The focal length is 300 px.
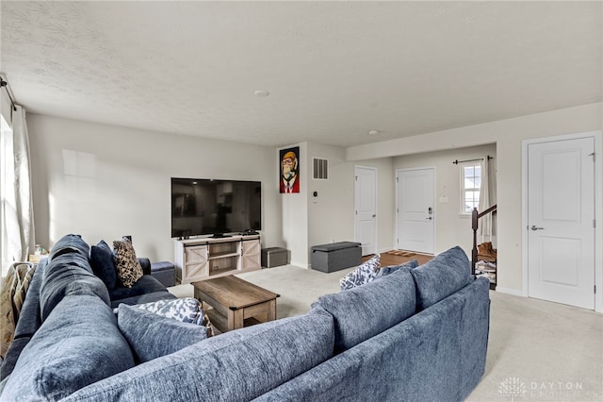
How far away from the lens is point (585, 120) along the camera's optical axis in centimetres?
346

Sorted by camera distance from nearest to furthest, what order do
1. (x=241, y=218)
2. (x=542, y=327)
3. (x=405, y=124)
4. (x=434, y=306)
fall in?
(x=434, y=306) → (x=542, y=327) → (x=405, y=124) → (x=241, y=218)

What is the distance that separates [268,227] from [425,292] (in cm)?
458

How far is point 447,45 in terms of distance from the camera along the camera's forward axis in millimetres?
2115

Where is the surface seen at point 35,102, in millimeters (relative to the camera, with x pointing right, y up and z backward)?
(-2948, 1090, -3297)

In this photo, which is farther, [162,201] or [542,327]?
[162,201]

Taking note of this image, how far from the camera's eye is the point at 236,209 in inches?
215

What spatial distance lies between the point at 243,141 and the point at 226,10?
3.84 m

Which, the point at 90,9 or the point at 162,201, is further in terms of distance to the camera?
the point at 162,201

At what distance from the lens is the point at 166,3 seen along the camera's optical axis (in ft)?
5.37

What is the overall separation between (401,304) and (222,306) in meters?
1.70

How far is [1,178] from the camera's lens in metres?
2.93

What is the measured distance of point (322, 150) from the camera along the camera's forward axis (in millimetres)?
5809

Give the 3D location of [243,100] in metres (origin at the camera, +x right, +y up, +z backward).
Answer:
(-0.63, 1.09, -3.25)

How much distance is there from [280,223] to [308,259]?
3.53 feet

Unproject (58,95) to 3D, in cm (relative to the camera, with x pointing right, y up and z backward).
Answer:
(-251, 109, -308)

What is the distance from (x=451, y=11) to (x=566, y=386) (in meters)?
2.60

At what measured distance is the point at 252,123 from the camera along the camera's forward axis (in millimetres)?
4219

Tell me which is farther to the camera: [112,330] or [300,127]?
[300,127]

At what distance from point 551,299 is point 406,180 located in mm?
3879

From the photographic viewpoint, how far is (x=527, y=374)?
2.20m

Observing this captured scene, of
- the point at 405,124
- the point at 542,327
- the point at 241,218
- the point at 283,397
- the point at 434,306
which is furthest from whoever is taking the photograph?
the point at 241,218

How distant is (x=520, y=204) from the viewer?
154 inches
